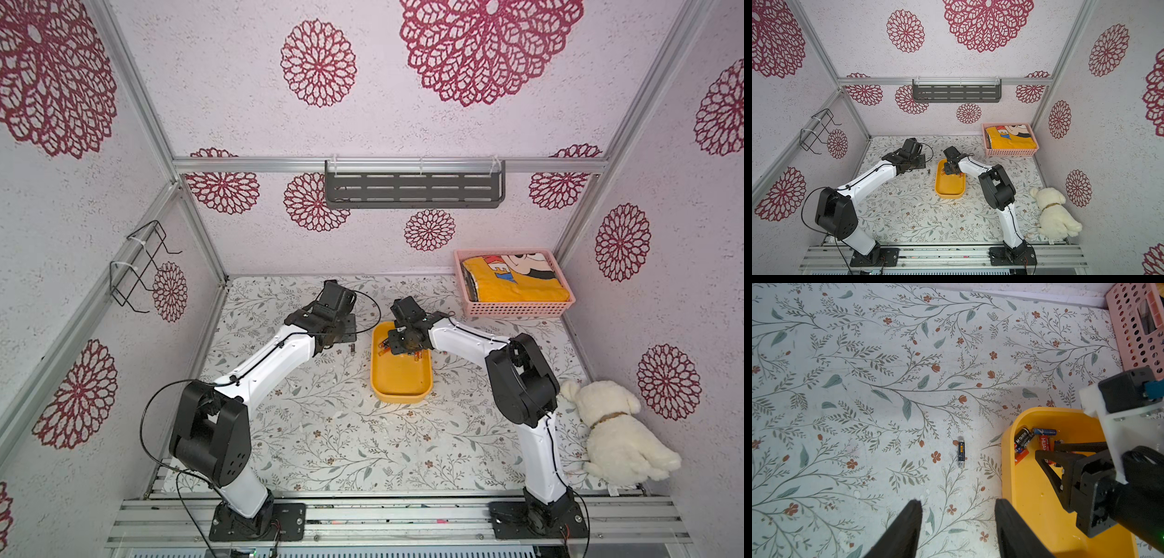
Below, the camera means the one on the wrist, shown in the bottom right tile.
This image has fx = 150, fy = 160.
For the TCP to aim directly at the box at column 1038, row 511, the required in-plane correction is 123 mm to the right and 146 mm down.
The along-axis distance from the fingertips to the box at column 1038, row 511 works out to 97 mm.
